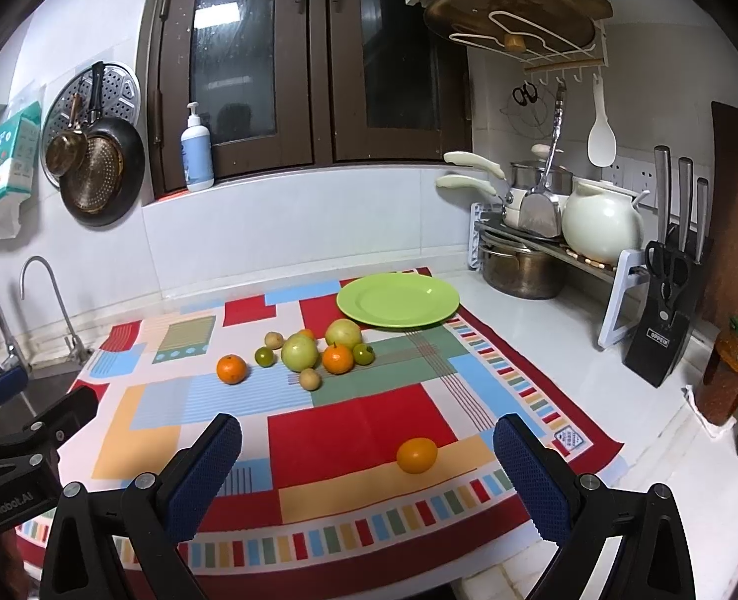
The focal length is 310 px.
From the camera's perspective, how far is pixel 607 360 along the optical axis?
37.1 centimetres

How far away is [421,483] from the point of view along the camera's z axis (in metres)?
0.24

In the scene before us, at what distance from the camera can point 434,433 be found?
29.0cm

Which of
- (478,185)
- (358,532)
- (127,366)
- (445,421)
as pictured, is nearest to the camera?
(358,532)

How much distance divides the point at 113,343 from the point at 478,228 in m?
0.84

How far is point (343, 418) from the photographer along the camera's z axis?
1.041 ft

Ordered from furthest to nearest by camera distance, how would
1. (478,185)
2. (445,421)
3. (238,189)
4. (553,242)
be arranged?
(478,185)
(238,189)
(553,242)
(445,421)

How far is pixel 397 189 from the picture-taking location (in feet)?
2.05

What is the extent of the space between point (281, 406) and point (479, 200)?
63.4 centimetres

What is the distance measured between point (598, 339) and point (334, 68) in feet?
2.47

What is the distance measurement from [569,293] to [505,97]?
1.601ft

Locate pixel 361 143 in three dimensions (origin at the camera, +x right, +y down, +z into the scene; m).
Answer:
(-0.017, -0.352, 0.623)

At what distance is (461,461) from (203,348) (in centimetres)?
42.5

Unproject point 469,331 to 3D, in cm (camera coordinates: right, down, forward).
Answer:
(16.1, 4.8, 47.2)

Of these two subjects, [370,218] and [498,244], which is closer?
[498,244]

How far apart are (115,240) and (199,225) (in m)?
0.20

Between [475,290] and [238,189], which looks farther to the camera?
[475,290]

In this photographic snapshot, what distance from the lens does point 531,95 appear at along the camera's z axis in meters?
0.51

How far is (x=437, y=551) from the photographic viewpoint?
6.79 inches

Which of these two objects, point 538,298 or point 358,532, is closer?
point 358,532

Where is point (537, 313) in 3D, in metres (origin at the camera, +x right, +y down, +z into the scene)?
(0.319, 0.021, 0.517)

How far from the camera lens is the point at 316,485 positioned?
23.8 centimetres

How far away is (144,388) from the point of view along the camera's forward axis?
0.35 meters
